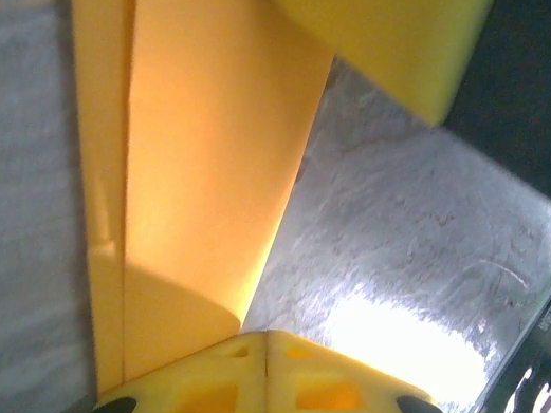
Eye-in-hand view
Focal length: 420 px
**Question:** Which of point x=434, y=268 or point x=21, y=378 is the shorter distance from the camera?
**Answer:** Point x=21, y=378

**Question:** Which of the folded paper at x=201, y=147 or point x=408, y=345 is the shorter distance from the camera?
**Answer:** The folded paper at x=201, y=147

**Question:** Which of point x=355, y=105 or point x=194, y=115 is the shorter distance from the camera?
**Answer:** Point x=194, y=115

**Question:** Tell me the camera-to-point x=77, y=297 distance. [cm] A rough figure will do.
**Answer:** 6 centimeters

